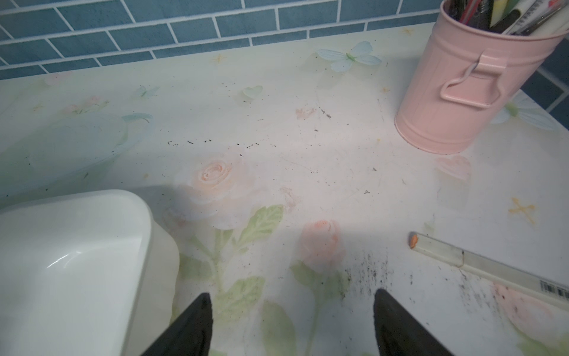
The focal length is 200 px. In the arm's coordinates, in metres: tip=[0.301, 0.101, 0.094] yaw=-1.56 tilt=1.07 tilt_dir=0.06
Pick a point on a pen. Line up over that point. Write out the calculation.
Pen: at (480, 266)
Where the gripper would land: (298, 314)
Gap right in the picture ≈ 0.154 m
Gap up in the picture ≈ 0.031 m
Picture right, in the arm's axes = (cos(yaw), sin(yaw)) = (cos(-1.56), sin(-1.56)) = (0.011, -1.000)
Picture up, in the arm's axes = (-sin(yaw), cos(yaw)) = (1.000, 0.011)
Move = gap right * picture right + gap up * picture up = 0.154 * (0.011, -1.000) + 0.031 * (1.000, 0.011) = (0.033, -0.154) m
Target = tip + move = (0.301, 0.101) + (0.033, -0.154) = (0.334, -0.053) m
Distance to move = sqrt(0.033^2 + (-0.154)^2) = 0.157 m
Already lined up (within 0.02 m)? 0.157 >= 0.02, so no
